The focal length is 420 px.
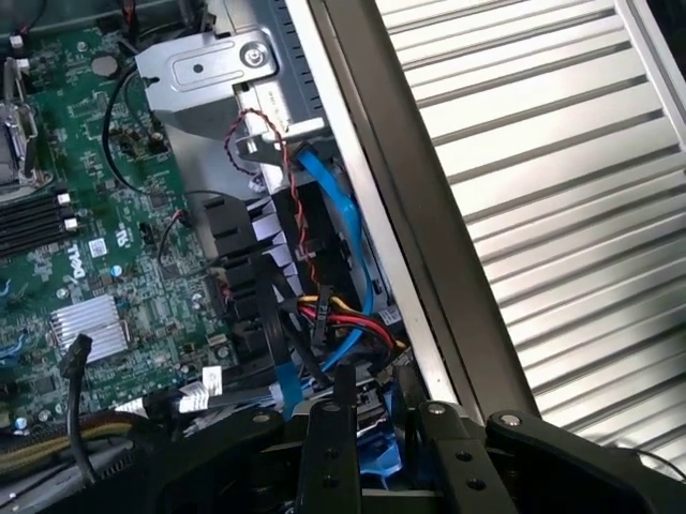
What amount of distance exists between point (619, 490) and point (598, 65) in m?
0.477

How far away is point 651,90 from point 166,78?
1.528 feet

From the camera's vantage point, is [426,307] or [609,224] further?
[609,224]

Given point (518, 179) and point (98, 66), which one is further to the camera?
point (518, 179)

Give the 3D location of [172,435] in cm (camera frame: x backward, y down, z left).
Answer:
(-26.0, 10.8, 10.6)

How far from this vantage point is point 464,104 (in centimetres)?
41.0

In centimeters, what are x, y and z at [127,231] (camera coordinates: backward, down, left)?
(-33.2, -2.4, 17.1)

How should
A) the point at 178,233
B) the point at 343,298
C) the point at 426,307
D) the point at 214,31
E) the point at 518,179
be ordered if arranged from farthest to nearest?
the point at 518,179 > the point at 178,233 > the point at 214,31 > the point at 343,298 > the point at 426,307

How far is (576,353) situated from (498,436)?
34.0 centimetres

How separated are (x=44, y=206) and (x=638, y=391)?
1.760 feet

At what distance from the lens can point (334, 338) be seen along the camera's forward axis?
0.822 feet

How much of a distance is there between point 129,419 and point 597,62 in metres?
0.522

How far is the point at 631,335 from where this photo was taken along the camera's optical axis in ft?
1.298

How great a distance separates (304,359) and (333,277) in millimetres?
67

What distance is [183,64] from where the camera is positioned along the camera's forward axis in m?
0.270

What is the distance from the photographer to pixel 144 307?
0.325 meters

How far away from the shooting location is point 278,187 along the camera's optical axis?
266 mm

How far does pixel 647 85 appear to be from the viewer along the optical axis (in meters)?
0.432

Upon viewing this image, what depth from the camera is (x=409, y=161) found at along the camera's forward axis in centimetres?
20.0

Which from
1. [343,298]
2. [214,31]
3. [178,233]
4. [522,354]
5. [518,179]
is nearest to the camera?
[343,298]

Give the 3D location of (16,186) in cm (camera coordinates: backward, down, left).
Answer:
(-32.4, -5.8, 25.3)

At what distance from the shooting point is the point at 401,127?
7.98 inches

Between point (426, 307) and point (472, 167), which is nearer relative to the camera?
point (426, 307)
